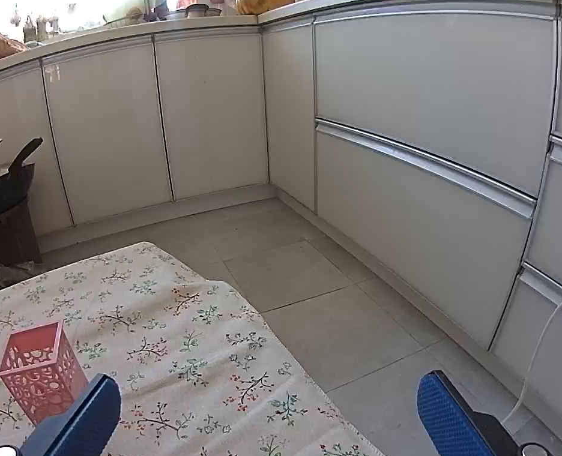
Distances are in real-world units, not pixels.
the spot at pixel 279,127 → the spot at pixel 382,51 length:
63.3 cm
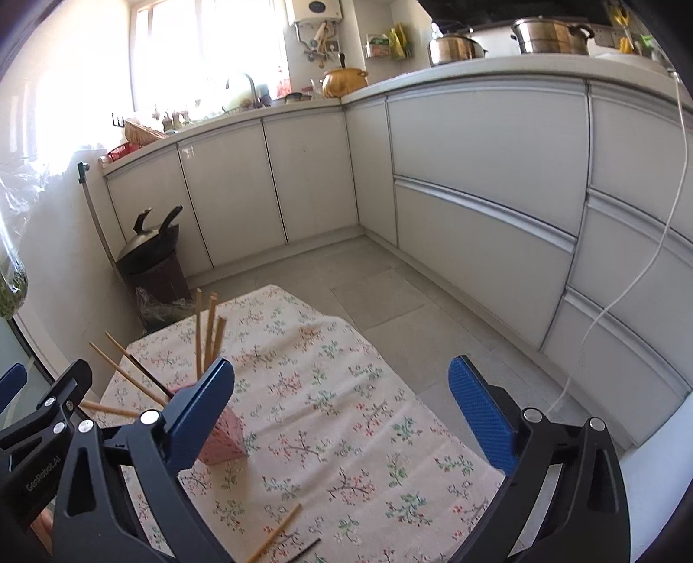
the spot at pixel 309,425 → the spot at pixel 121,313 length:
96.5 cm
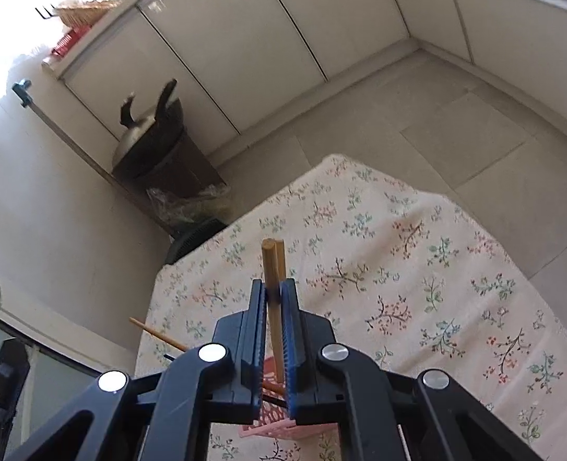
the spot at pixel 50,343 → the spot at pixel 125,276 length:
42.8 cm
